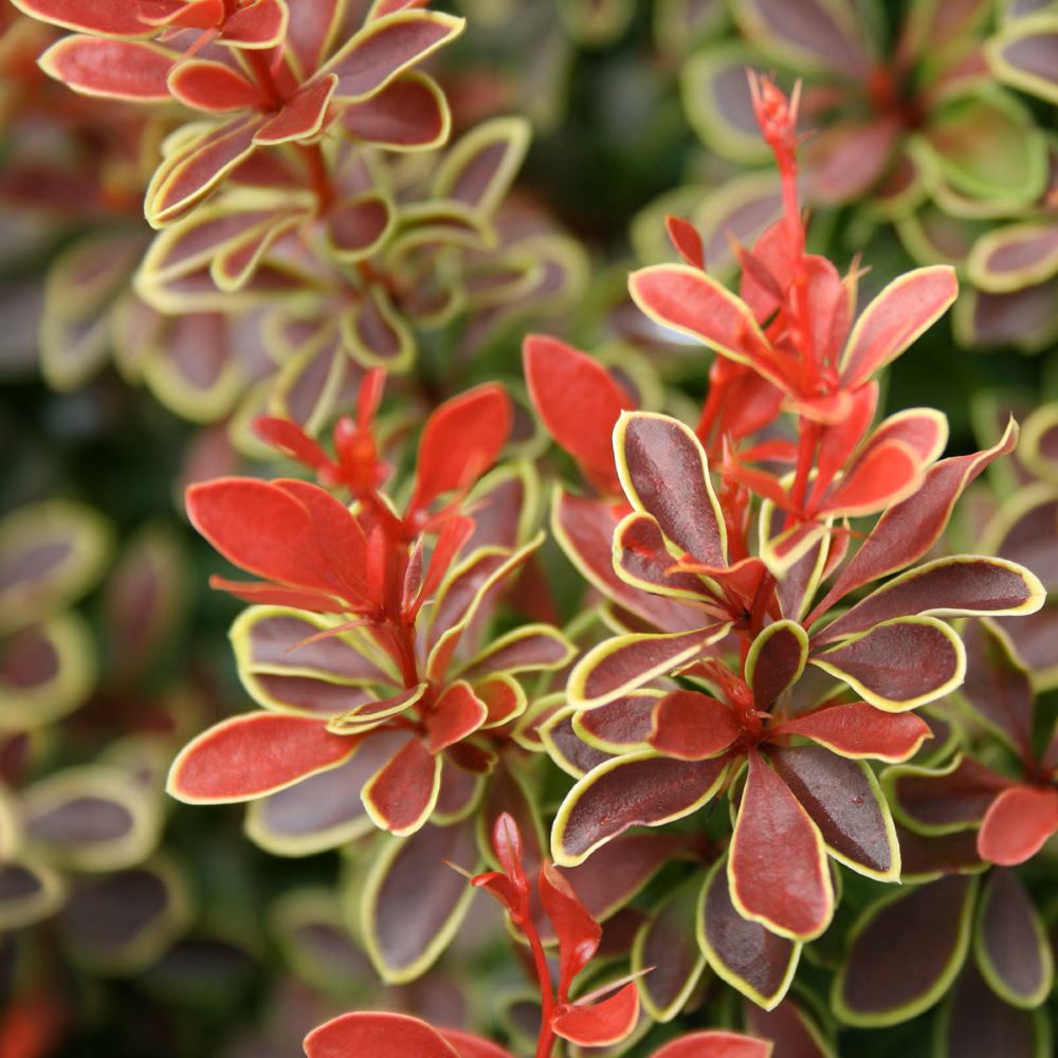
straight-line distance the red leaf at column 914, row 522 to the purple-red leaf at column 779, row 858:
4.0 cm
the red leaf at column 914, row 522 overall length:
3.2 cm
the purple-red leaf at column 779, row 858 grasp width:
1.0 cm
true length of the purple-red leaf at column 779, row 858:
2.0 cm
